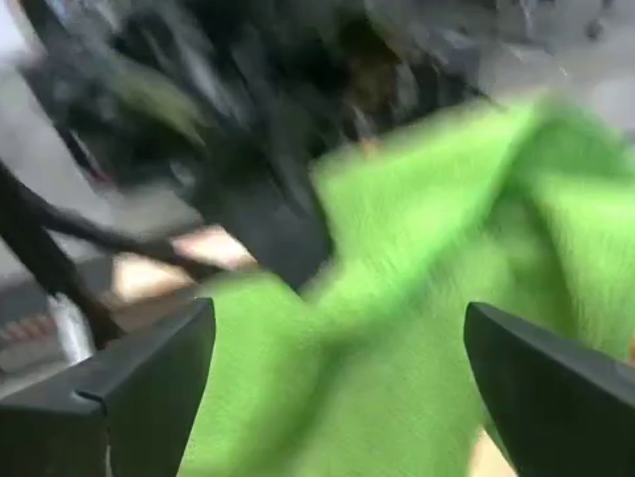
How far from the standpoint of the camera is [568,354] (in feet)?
0.253

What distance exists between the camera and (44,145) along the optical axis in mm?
3331

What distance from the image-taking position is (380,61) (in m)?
0.209

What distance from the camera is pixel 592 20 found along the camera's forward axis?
3.180 metres

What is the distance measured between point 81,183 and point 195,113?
301.6 centimetres

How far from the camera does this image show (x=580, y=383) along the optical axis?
0.228 ft

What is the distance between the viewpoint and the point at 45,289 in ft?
1.675

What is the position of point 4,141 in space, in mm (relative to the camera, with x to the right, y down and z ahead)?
(-2663, -828, 3515)

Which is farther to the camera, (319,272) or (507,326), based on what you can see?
(319,272)

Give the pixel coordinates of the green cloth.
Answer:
(431, 319)

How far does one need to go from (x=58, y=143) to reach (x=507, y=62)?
3.435 meters

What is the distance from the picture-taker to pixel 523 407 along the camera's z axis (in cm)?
8.4

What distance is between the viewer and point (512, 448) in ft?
0.285

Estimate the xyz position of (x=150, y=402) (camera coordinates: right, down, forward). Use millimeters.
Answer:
(-28, 27, 69)

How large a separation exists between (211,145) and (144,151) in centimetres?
3.2

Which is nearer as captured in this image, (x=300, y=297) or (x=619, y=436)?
(x=619, y=436)

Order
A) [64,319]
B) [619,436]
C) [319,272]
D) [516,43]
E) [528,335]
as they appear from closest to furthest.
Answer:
[619,436], [528,335], [319,272], [64,319], [516,43]

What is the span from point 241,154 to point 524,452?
13.2 centimetres
